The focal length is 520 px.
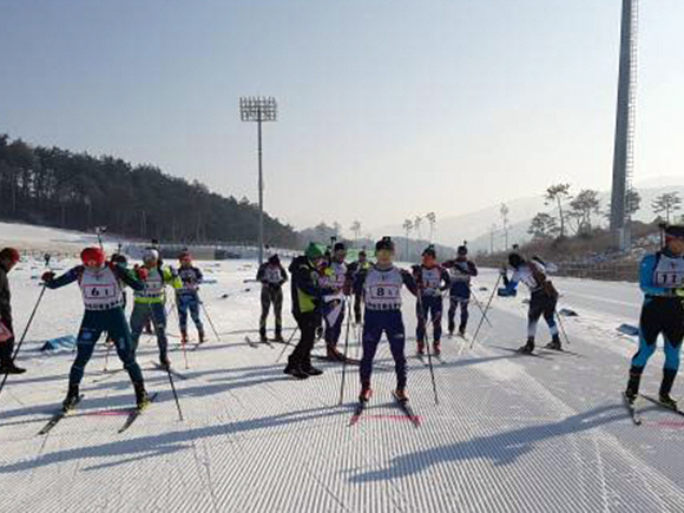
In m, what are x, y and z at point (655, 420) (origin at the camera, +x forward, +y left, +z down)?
(5.77, -3.45, 1.81)

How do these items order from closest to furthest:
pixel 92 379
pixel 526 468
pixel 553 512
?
pixel 553 512, pixel 526 468, pixel 92 379

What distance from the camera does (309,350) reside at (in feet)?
25.9

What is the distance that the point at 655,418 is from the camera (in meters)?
5.85

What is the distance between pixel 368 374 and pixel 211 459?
2.22 meters

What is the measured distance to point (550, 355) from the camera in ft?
31.6

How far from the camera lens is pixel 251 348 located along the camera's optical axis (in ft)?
33.9

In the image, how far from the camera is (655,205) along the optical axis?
8037 cm

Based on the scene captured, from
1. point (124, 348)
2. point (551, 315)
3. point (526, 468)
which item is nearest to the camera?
point (526, 468)

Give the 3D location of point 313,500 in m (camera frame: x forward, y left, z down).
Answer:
(3.88, 0.22, 1.82)

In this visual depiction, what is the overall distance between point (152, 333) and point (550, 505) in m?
10.0

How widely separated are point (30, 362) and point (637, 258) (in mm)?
49222

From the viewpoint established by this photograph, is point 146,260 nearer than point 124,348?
No

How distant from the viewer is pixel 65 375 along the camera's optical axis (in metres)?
7.78

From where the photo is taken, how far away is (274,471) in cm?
440

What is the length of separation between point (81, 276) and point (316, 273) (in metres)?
3.33

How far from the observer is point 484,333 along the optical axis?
40.8 feet

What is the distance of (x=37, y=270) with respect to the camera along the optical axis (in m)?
33.8

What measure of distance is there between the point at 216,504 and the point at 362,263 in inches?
383

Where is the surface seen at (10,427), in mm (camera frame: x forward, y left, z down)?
(5463, 3515, 1812)

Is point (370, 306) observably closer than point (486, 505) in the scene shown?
No

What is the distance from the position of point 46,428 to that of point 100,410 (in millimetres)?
714

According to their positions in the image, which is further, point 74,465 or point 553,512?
point 74,465
